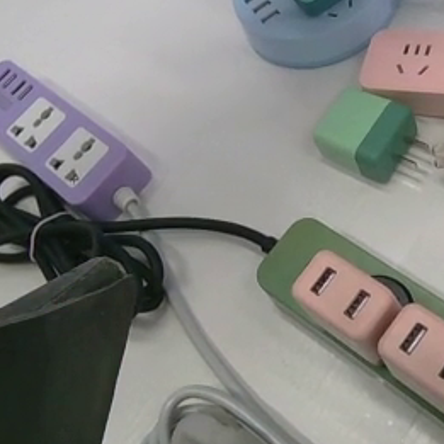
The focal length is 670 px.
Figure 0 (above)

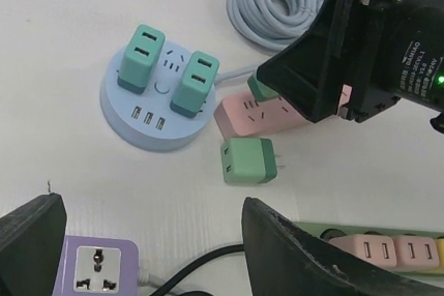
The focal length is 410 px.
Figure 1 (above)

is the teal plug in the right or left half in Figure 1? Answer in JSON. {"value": "left"}
